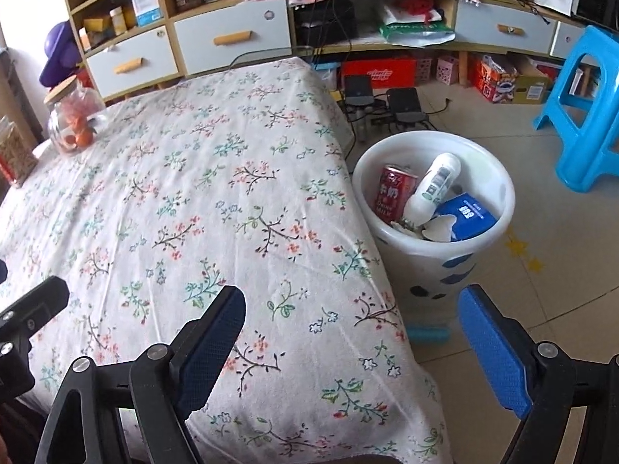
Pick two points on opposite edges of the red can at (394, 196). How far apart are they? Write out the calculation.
True span ≈ 3.8 cm
Edge pixels: (378, 188), (406, 202)
Apparent span = sqrt((406 - 378)^2 + (202 - 188)^2) = 31 px
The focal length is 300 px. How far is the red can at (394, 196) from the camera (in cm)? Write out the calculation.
Depth = focal length * true span / apparent span = 300 * 3.8 / 31 = 36.8 cm
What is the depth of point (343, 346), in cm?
20.0
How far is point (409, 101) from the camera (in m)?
0.795
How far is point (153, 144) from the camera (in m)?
0.380
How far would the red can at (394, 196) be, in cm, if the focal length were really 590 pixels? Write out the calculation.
Depth = focal length * true span / apparent span = 590 * 3.8 / 31 = 72.3 cm
